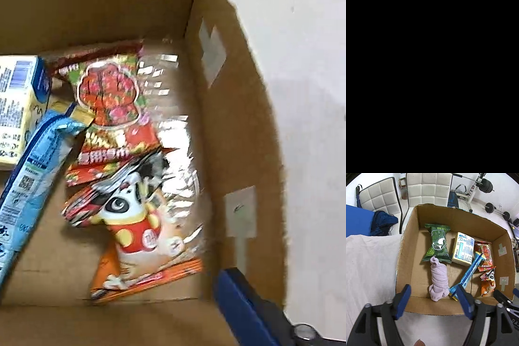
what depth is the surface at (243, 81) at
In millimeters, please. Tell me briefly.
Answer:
Somewhere near 143 mm.
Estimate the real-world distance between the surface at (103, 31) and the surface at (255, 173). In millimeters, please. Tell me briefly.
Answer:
About 162 mm.
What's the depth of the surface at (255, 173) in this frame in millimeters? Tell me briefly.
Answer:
The camera is 140 mm from the surface at (255, 173).
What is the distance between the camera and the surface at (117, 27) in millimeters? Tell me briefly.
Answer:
The surface at (117, 27) sits about 207 mm away.
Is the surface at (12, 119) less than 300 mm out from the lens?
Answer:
yes
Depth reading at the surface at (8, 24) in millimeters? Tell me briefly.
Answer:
Roughly 176 mm from the viewpoint.
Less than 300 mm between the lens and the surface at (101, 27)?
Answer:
yes
